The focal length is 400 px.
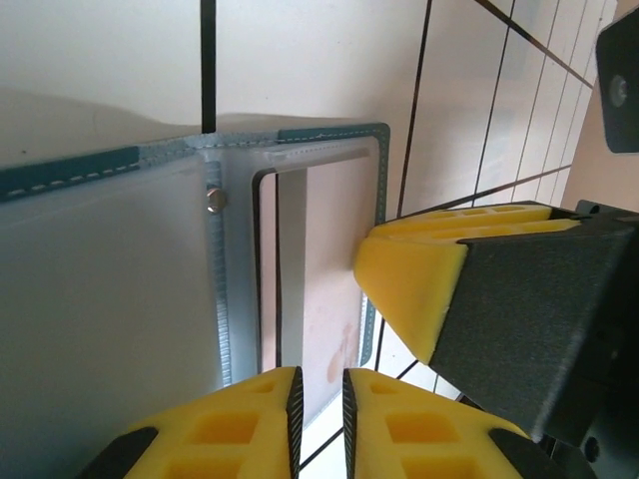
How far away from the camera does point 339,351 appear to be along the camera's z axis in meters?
0.15

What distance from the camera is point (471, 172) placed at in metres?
0.23

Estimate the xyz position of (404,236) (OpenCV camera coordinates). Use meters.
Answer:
(0.028, -0.002, 0.126)

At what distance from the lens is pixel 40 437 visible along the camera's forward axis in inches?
2.95

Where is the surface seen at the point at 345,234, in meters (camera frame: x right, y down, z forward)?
(0.009, -0.003, 0.132)

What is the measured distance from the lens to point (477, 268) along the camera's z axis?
0.324ft

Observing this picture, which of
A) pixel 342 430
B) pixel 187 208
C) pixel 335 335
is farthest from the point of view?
pixel 342 430

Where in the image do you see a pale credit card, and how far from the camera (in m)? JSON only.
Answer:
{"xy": [324, 249], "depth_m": 0.124}

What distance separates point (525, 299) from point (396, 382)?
0.04 meters

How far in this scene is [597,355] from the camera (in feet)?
0.31

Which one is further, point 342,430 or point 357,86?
point 342,430

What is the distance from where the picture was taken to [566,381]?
98mm

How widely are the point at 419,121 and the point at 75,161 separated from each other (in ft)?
0.45

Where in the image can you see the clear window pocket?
(300, 165)

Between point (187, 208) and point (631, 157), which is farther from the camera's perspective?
point (631, 157)

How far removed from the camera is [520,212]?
0.13 metres

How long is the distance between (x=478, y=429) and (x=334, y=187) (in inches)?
3.04

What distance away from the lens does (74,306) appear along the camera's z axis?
7.5cm

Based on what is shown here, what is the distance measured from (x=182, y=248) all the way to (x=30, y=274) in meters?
0.03
